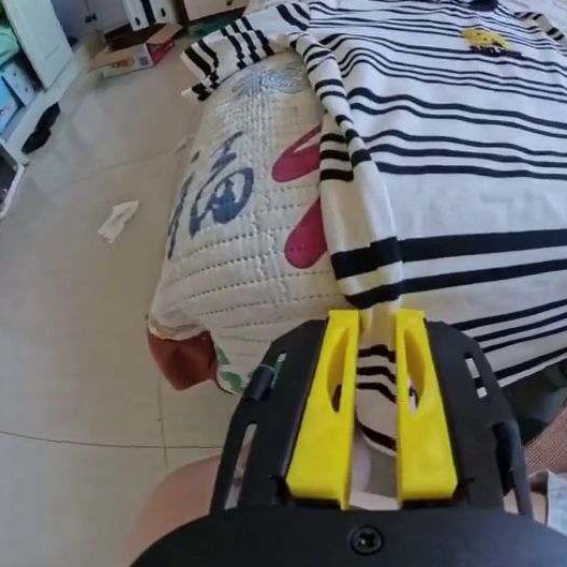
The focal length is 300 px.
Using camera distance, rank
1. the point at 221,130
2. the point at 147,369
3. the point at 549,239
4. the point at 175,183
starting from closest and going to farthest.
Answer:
the point at 549,239
the point at 221,130
the point at 147,369
the point at 175,183

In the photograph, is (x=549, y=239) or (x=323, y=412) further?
(x=549, y=239)

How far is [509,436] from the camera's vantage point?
5.4 cm

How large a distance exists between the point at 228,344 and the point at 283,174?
119 millimetres

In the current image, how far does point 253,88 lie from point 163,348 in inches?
10.86

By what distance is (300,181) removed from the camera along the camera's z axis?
0.180 m

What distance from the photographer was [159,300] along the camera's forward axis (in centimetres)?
23.6

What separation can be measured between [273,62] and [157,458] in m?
0.758

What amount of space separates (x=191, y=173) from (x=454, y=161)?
0.671 ft

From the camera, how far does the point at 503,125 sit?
0.628ft

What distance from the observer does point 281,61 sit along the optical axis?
0.273 meters

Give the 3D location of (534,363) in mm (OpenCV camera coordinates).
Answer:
(237, 78, 211)

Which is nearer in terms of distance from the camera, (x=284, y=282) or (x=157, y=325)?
(x=284, y=282)

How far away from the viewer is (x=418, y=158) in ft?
0.557

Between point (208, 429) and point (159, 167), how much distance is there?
796 mm

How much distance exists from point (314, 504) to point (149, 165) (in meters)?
1.109

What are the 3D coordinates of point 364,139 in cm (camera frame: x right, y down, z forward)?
(4.9, -9.6, 18.1)

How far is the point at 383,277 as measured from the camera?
0.481 ft

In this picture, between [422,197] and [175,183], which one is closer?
[422,197]

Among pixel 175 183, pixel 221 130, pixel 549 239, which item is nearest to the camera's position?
pixel 549 239

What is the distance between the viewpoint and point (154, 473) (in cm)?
60.0

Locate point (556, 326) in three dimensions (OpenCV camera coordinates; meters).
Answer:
(0.224, 0.034, 0.177)

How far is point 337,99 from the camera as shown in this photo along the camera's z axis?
0.199m
